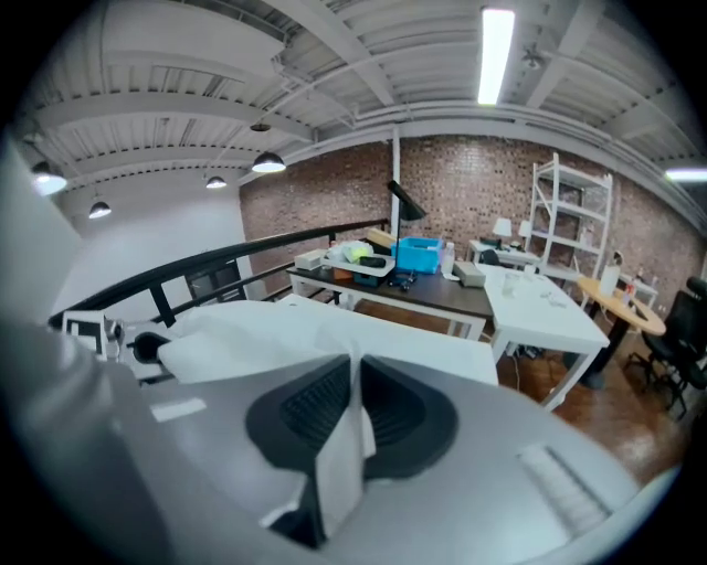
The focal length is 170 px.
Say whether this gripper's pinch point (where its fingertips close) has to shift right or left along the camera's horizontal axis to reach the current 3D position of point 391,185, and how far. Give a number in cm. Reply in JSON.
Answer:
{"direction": "right", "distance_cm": 15.9}

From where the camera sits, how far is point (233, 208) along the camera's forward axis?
5026 mm

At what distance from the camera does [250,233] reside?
17.690 feet

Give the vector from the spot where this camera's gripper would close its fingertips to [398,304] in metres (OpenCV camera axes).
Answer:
(0.207, 0.080, 0.646)

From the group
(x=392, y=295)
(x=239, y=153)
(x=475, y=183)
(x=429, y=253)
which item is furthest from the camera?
(x=239, y=153)

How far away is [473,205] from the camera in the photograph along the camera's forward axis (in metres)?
2.08

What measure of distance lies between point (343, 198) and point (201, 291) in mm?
5838

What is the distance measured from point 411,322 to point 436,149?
101.27 inches

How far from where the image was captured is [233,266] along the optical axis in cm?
561.4

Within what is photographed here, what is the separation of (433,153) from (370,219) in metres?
1.54

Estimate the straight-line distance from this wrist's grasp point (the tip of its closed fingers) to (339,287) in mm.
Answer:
801

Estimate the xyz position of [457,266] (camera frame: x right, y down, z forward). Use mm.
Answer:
(600, -52, 883)

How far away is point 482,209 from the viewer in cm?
202.9

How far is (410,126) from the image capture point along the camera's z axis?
2.08 m

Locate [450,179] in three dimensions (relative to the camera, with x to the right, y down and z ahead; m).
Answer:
(1.446, -1.467, 2.130)

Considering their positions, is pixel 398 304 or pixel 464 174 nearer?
pixel 398 304

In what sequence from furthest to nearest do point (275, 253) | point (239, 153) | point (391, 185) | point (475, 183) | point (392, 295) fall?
point (275, 253) → point (239, 153) → point (475, 183) → point (392, 295) → point (391, 185)

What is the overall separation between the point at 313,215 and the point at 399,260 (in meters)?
3.20

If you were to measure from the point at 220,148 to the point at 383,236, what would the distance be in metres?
4.70

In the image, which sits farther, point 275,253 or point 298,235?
point 275,253

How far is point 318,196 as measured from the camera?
3439mm

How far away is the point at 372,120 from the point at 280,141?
253.8cm

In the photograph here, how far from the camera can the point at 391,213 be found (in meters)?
2.79

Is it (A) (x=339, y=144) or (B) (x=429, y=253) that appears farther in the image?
(A) (x=339, y=144)

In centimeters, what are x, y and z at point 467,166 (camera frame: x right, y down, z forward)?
(167.2, -162.8, 192.8)

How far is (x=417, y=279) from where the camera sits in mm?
887

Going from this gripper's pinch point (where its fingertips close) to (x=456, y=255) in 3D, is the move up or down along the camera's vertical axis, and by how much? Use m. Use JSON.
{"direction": "up", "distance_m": 0.375}
